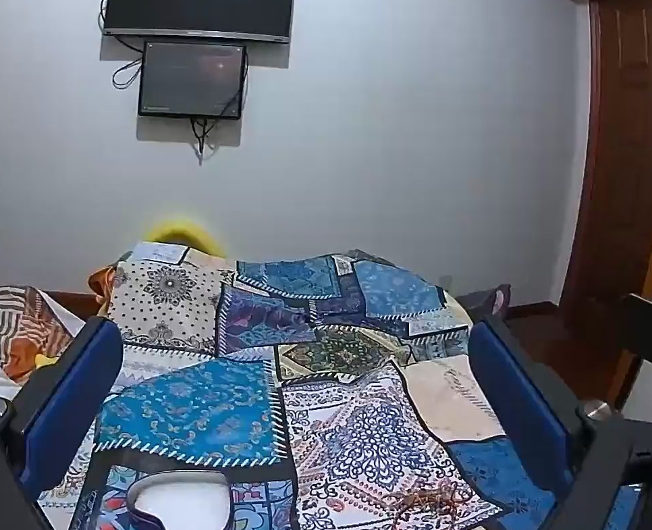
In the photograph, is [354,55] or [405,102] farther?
[405,102]

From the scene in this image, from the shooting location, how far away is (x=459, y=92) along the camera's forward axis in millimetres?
1757

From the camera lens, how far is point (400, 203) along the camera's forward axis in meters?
1.847

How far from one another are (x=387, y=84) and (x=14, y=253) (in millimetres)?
1813

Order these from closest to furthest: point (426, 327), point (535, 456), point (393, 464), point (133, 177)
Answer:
point (535, 456) → point (393, 464) → point (426, 327) → point (133, 177)

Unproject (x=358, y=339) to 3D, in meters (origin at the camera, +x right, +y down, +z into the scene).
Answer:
(0.059, 0.138, 0.751)

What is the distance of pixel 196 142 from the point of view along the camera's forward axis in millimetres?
1527

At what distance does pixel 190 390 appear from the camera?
1.694 feet

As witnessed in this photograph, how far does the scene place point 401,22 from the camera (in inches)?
62.28

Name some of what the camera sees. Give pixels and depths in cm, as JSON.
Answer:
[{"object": "patchwork bedspread", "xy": [347, 416], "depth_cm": 48.0}, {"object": "purple heart-shaped tin", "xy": [180, 514], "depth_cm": 31.0}, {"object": "wardrobe", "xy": [631, 106], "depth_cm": 160.8}]

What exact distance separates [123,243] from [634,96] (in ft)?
8.392

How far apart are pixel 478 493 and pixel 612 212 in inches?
82.26

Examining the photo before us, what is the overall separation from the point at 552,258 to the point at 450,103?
117.5 cm

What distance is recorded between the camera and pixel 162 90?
1.357 m

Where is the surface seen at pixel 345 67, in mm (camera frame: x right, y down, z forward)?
(92, -813, 1586)

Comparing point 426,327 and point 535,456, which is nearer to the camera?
point 535,456

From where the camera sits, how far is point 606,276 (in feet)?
6.172

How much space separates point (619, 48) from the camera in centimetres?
159.5
